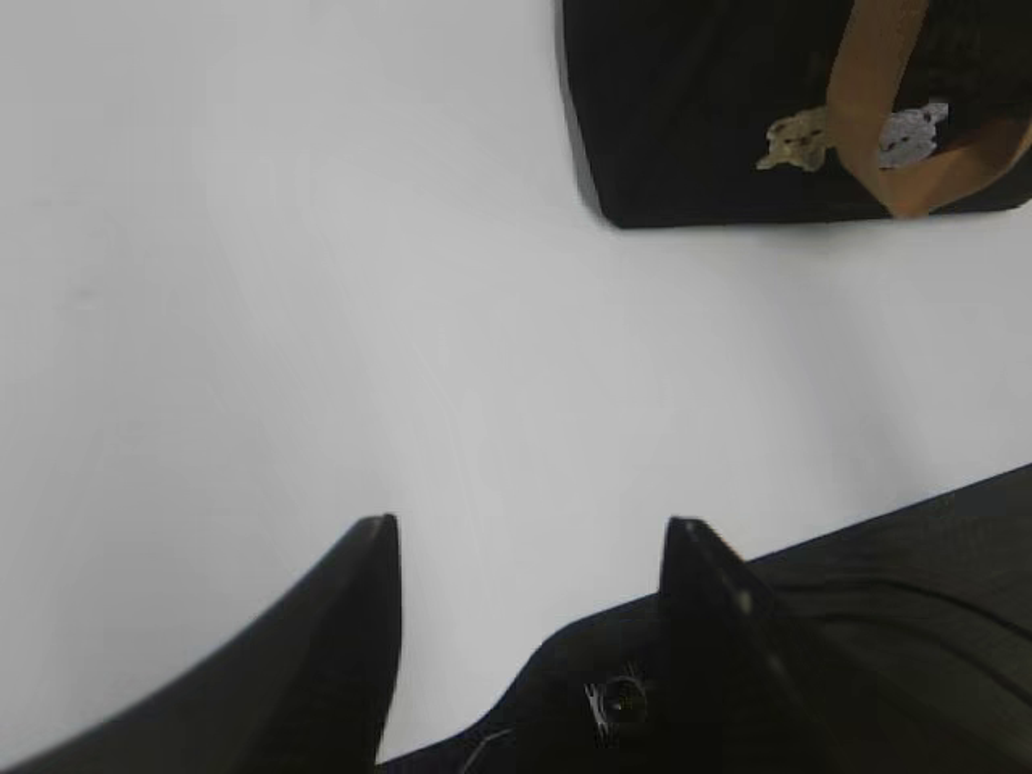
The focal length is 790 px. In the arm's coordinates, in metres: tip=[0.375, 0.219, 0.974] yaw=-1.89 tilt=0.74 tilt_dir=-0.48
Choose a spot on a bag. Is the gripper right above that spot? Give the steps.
Bag: pixel (711, 115)
Going straight down, the gripper lands at: (448, 634)
Offset right in the image ≈ 0.084 m
Offset up in the image ≈ 0.184 m
Image right, in the arm's axes = (cos(yaw), sin(yaw)) = (cos(-1.89), sin(-1.89)) = (-0.314, -0.949)
Image up, in the arm's axes = (-sin(yaw), cos(yaw)) = (0.949, -0.314)
Move = offset right · image right + offset up · image up = 0.084 · (-0.314, -0.949) + 0.184 · (0.949, -0.314) = (0.148, -0.137) m
Target = tip + move = (0.375, 0.219) + (0.148, -0.137) = (0.523, 0.082) m
Length of the move = √(0.148² + (-0.137)²) = 0.202 m
Lined up (within 0.02 m)? 0.202 ≥ 0.02, so no
